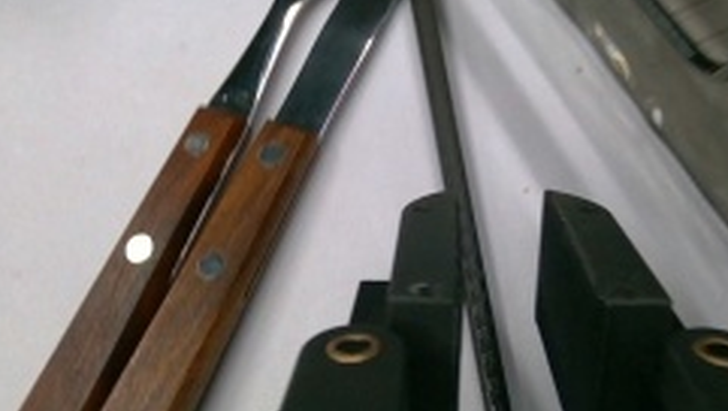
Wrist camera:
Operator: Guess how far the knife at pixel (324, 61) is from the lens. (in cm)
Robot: 16.1 cm
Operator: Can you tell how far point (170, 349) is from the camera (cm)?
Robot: 13.1 cm
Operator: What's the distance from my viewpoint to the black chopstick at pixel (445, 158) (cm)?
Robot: 14.9 cm
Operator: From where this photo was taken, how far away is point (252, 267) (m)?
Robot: 0.139 m
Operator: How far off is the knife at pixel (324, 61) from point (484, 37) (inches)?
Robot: 1.6 in
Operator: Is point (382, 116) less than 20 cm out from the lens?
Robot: yes
